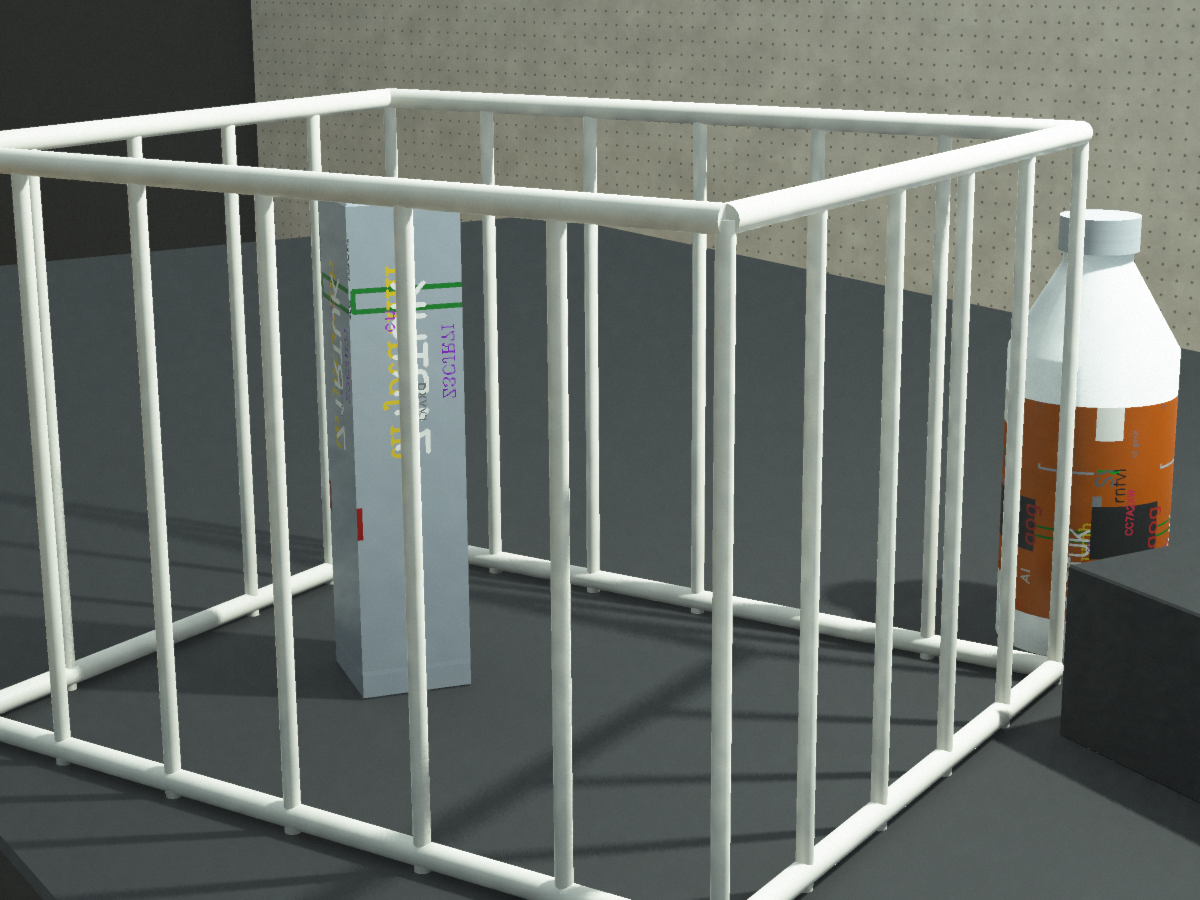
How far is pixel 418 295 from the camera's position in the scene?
2.354 ft

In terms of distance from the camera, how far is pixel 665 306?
1.507m

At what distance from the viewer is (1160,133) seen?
3390mm

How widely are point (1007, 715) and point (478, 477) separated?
0.398m

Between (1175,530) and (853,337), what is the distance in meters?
0.467

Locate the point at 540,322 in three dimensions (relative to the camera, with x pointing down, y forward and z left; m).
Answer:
(-0.090, 1.449, 0.042)

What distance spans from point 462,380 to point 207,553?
0.240 m

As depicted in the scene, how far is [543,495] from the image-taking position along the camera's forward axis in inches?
39.81

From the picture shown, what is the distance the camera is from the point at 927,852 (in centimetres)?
62.1

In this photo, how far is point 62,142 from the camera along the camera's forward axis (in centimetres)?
71.8

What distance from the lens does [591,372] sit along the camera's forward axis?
0.840 m

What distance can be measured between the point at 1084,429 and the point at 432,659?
0.254 metres

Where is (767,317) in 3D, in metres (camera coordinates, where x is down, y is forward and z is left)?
(-0.094, 1.462, -0.119)

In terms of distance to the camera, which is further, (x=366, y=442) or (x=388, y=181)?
(x=366, y=442)

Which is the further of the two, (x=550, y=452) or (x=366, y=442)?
(x=366, y=442)

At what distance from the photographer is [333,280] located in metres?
0.729

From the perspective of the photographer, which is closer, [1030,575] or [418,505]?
[418,505]

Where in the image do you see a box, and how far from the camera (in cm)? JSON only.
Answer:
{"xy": [377, 447], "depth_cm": 72.5}
